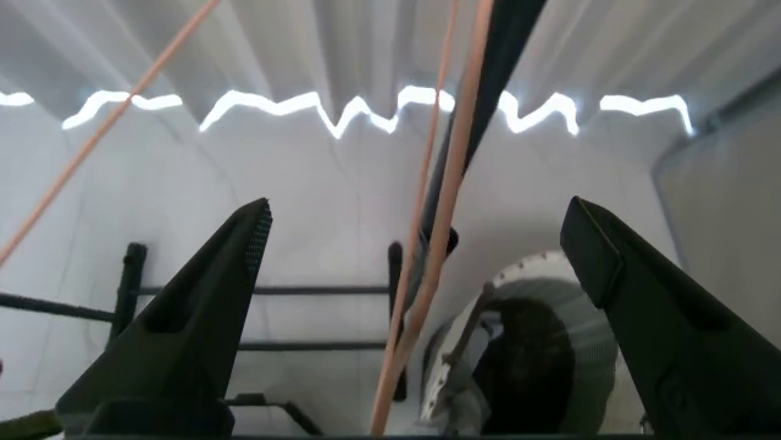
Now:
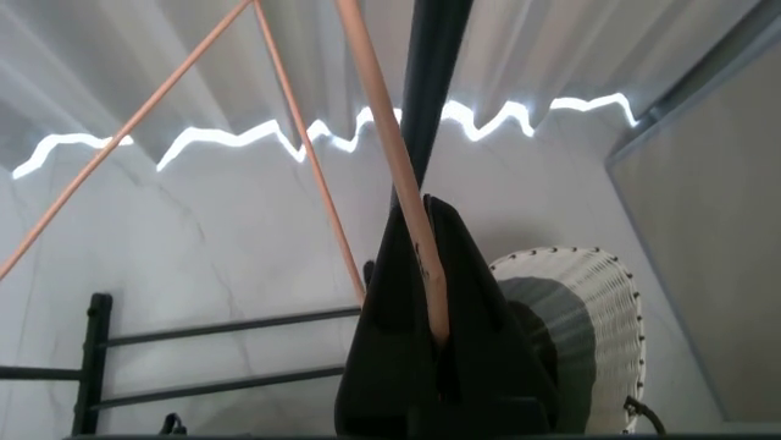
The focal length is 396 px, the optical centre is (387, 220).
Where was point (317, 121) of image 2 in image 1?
[358, 98]
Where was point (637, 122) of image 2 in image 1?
[694, 130]
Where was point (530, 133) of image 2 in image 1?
[575, 131]
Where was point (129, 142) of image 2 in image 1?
[175, 100]
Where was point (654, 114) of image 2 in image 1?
[715, 123]
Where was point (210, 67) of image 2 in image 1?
[256, 28]
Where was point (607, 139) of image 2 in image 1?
[657, 145]
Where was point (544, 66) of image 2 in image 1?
[600, 61]
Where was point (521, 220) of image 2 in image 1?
[555, 219]
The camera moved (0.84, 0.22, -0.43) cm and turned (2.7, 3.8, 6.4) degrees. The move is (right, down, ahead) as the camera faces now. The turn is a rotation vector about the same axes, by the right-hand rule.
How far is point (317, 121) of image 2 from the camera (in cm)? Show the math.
Same point in image 1: (358, 98)
Lens distortion: small
With the camera's turn undone = (358, 98) rotated by (-2.7, -3.8, -6.4) degrees = (320, 123)
Shift in x = 320 - 317 = 3 px, too small to triangulate
Depth by eye ≈ 118.3 cm
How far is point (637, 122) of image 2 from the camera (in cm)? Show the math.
Same point in image 1: (694, 130)
Lens distortion: small
With the camera's turn undone = (694, 130) rotated by (-2.7, -3.8, -6.4) degrees = (641, 123)
Shift in x = 641 - 637 = 4 px, too small to triangulate
Depth by eye ≈ 128.0 cm
